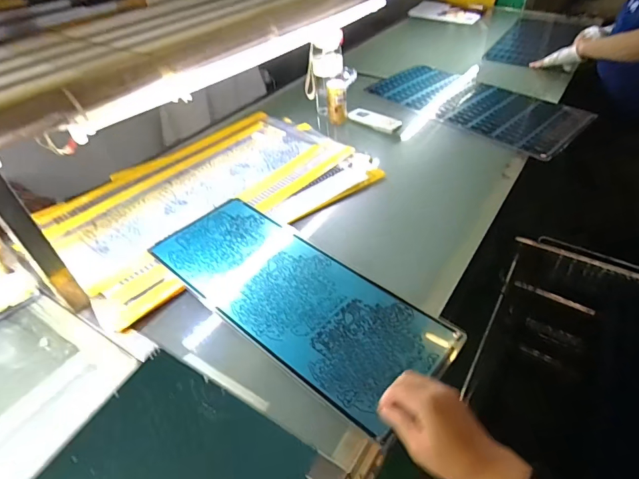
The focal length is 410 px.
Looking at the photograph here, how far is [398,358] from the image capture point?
591 millimetres

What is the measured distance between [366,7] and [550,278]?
0.795 meters

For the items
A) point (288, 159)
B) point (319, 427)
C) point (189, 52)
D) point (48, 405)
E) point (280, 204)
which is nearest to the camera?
point (319, 427)

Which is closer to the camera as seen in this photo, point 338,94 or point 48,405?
point 48,405

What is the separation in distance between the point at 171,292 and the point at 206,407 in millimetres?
307

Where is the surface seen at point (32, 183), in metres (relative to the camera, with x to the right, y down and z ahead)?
(-1.010, -0.200, 1.549)

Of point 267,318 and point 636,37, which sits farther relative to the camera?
point 636,37

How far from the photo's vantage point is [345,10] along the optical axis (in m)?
0.978

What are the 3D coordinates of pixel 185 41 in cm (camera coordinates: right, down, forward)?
(-23.2, -34.8, 74.4)

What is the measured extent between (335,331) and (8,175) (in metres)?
1.397

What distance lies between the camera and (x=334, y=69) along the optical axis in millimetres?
1081

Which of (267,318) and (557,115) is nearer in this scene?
(267,318)

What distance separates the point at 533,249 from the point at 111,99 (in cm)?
86.6

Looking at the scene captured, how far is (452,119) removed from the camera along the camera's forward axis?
110.4 centimetres

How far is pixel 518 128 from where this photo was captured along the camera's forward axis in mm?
1022

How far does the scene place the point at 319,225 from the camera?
31.89 inches

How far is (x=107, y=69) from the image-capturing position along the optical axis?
2.079 ft

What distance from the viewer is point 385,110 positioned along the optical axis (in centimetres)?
149.5

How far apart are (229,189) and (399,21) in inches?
51.47

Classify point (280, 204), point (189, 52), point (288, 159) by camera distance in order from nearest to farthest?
1. point (189, 52)
2. point (280, 204)
3. point (288, 159)

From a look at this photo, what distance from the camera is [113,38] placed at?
2.433 feet

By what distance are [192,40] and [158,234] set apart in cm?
35.9

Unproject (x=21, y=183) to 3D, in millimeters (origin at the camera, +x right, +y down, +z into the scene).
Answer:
(-1023, -195, 1513)
